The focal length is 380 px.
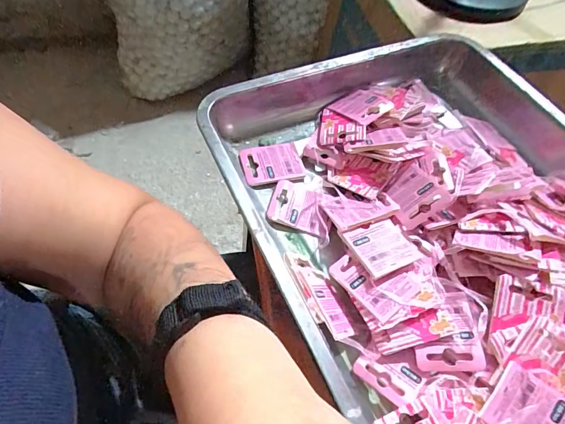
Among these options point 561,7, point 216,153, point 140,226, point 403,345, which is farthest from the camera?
point 561,7

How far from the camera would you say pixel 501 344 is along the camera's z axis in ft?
0.906

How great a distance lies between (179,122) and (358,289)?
1207 millimetres

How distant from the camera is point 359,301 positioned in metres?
0.294

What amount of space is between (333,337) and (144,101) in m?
1.349

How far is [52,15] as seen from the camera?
131.0 centimetres

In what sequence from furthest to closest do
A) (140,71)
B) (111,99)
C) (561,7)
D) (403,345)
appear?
(111,99)
(140,71)
(561,7)
(403,345)

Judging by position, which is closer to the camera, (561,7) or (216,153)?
(216,153)

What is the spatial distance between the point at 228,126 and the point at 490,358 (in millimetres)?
292

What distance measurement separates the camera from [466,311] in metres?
0.297

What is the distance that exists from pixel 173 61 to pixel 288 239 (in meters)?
1.087

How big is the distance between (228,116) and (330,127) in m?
0.105

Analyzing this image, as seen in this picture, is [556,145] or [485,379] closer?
[485,379]

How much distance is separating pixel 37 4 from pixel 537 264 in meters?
1.661

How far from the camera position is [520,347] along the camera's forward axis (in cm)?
27.3

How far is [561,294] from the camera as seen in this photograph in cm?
28.3

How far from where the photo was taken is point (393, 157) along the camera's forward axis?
35.9 cm

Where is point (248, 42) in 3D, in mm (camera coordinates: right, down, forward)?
(-121, -601, 1328)

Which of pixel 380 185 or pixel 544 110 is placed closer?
pixel 380 185

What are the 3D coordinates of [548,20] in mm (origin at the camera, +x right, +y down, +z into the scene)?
(668, -483, 992)

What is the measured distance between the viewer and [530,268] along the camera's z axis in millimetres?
290

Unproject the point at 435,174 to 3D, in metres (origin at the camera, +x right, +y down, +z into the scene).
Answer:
(0.136, -0.034, 0.346)

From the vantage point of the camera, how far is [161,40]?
113.7 centimetres
